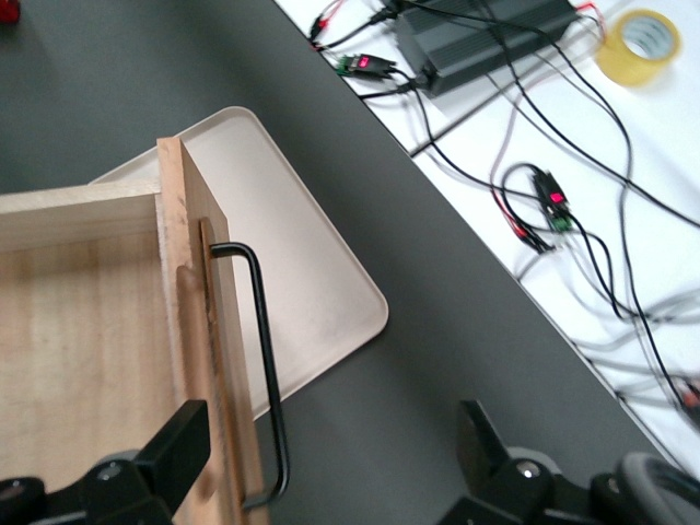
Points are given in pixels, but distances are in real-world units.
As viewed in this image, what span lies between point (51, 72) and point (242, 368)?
1.988 ft

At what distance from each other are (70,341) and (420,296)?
395 millimetres

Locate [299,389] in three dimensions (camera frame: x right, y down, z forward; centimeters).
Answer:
(-7.0, 15.9, 52.8)

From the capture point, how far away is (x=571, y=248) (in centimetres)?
58.7

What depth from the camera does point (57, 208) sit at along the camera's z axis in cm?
26.1

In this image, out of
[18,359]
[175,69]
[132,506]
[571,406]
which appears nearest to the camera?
[132,506]

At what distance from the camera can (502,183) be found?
0.606 metres

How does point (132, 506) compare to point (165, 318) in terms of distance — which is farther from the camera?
point (165, 318)

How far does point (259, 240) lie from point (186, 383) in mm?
385

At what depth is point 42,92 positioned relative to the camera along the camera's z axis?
0.608 metres

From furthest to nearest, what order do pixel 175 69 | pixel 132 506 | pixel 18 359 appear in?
pixel 175 69, pixel 18 359, pixel 132 506

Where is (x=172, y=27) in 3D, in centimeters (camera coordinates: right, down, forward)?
(-28.1, -36.3, 64.3)

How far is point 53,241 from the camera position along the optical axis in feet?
0.971

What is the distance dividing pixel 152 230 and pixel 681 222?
69.1cm

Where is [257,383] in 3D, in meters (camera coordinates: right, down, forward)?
(-0.122, 0.150, 0.526)

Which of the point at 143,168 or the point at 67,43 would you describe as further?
the point at 67,43

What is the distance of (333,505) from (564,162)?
565mm

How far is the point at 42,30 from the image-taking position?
63.0 centimetres

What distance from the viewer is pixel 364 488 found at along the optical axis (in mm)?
504

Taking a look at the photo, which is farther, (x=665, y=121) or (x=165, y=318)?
(x=665, y=121)

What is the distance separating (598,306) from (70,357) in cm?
59.8

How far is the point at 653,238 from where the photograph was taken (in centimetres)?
59.7

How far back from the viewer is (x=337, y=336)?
1.788ft
